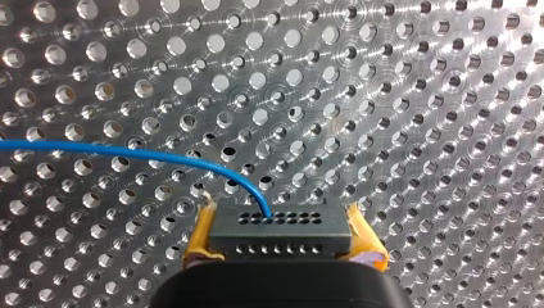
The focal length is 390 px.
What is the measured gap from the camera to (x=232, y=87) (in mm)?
209

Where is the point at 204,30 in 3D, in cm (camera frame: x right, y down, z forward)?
(-3.5, -6.9, 19.8)

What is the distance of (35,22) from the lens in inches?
7.45

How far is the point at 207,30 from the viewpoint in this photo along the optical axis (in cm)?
19.8

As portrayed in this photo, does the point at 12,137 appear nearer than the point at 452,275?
Yes

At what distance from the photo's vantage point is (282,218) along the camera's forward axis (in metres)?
0.119

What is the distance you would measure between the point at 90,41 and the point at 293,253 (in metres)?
0.154

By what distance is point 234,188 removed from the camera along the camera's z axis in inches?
8.99

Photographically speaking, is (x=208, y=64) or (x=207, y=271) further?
(x=208, y=64)

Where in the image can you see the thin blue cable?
[128,152]

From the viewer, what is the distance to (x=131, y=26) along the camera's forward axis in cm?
19.4

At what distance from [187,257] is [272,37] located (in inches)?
5.16

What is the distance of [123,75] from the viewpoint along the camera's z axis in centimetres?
20.2

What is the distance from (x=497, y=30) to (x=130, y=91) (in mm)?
202

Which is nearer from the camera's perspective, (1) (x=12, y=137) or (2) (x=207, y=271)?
(2) (x=207, y=271)

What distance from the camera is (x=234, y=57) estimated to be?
20.4 cm

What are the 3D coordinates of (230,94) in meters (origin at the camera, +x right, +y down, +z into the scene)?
(-0.024, -0.038, 0.210)
